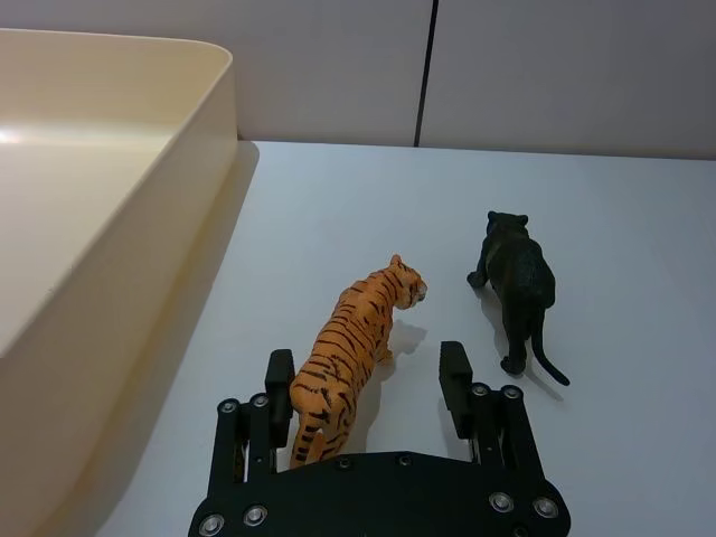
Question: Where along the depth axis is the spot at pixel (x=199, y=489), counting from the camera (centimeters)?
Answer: It's 18.1 cm away.

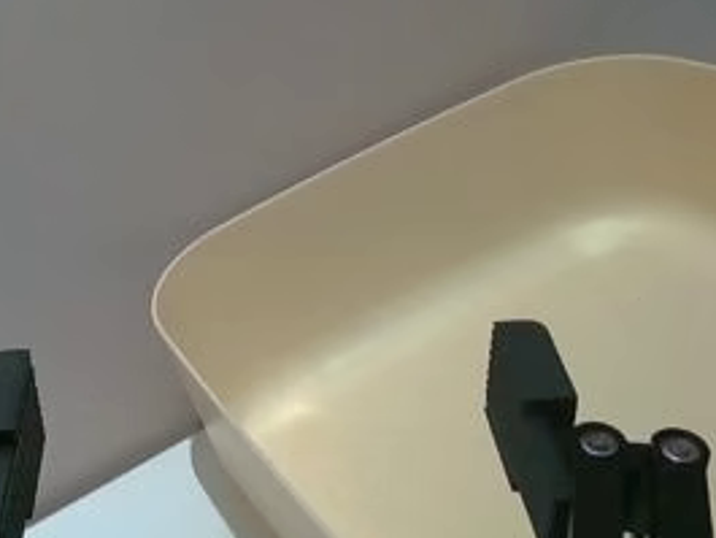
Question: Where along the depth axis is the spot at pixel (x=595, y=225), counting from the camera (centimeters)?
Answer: It's 49.5 cm away.

